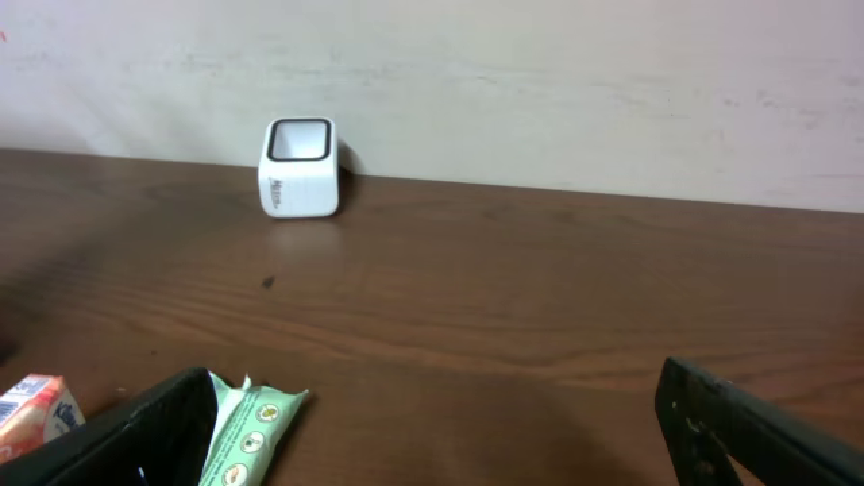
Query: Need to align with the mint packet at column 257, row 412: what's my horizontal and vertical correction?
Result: 10.0 cm left, then 12.5 cm down
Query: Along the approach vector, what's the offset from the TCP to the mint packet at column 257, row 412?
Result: About 11.7 cm
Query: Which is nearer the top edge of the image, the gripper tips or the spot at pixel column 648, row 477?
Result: The gripper tips
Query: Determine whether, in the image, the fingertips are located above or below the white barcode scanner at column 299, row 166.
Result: Below
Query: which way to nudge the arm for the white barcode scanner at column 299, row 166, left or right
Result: Left
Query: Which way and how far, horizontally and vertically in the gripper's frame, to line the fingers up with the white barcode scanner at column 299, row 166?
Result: 14.6 cm left, then 5.6 cm down
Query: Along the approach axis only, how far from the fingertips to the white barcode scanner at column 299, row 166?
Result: About 40.5 cm
